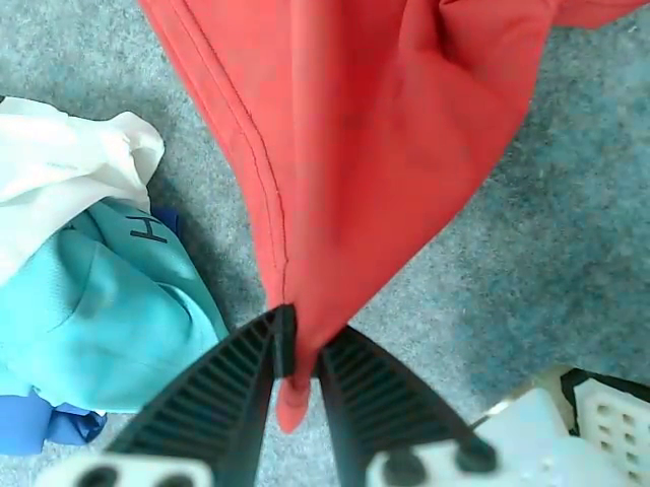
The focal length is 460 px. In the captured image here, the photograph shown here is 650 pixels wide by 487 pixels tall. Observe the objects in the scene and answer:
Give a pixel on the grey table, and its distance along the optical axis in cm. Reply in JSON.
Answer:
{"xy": [548, 255], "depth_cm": 20.8}

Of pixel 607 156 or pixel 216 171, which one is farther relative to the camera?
pixel 216 171

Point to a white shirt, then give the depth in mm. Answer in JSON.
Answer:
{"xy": [61, 163], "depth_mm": 193}

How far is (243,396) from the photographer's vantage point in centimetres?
9.6

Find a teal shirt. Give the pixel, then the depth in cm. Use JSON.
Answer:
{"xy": [103, 316], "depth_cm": 18.2}

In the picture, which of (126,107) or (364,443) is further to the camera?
(126,107)

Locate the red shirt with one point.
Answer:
[386, 133]

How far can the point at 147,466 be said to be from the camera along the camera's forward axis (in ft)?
0.240

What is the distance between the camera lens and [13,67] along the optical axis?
270 millimetres

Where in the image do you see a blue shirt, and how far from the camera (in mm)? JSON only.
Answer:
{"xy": [41, 427], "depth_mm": 241}

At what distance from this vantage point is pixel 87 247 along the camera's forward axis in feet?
0.610

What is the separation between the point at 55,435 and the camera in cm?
25.9

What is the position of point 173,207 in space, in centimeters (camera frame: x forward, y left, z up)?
(25.4, 8.3, 2.1)

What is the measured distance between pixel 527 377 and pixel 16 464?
0.333 m

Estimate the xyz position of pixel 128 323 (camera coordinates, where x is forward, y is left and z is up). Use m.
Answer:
(0.194, 0.082, -0.033)

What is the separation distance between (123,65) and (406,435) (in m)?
0.247

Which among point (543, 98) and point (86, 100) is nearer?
point (543, 98)

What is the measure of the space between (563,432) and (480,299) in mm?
72

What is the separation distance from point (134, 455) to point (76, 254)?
0.125 metres

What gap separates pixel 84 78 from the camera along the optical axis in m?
0.259

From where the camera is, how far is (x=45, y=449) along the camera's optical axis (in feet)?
0.980

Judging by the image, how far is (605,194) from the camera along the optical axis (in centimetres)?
19.9
